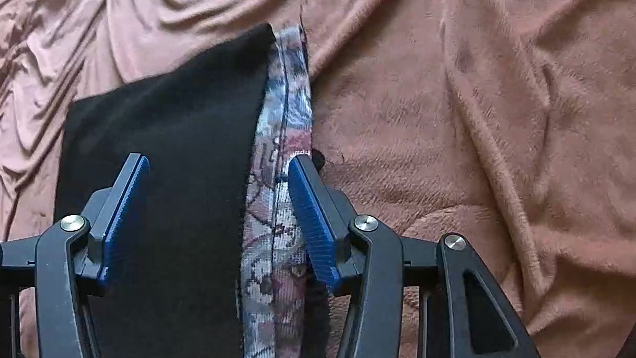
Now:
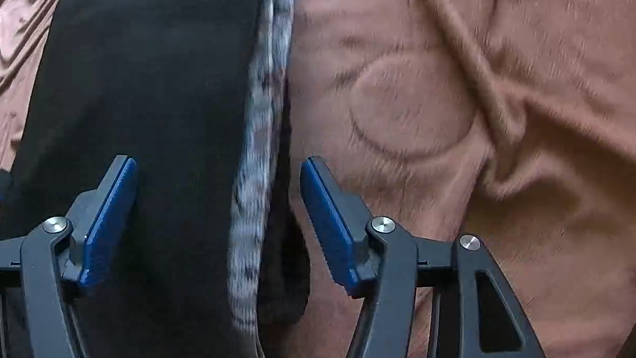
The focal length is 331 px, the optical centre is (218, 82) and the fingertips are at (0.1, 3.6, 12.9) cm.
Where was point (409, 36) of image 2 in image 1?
[455, 188]
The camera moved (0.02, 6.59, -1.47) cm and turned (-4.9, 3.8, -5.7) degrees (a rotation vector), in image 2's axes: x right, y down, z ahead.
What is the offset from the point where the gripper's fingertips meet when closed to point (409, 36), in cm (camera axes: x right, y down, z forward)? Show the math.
In image 1: (455, 188)
Lens distortion: too large to triangulate
Estimated depth: about 13.3 cm
Right of the camera: about 8.8 cm
Down from the camera: about -2.1 cm
From the fingertips = (right, down, depth) - fingertips = (8.8, -2.1, 13.3) - (0.1, 3.6, 12.9) = (8.7, -5.7, 0.4) cm
Between the fingers? no
